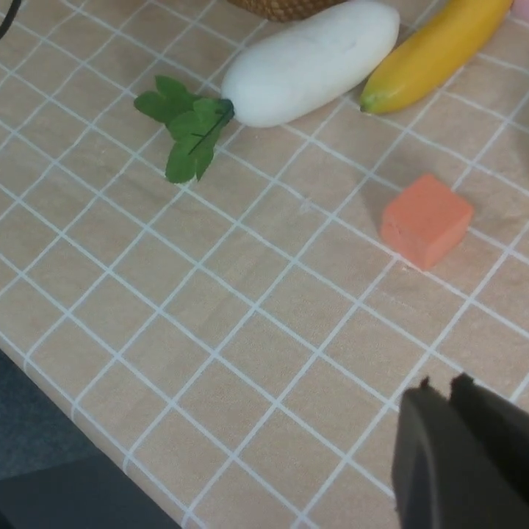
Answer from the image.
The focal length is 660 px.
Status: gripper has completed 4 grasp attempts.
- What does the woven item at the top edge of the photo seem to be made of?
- Wicker or straw
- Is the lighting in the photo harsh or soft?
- Soft and fairly even
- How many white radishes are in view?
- Just one
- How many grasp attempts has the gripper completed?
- The gripper has completed 4 grasp attempts.
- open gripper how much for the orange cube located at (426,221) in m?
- About 0.046 m
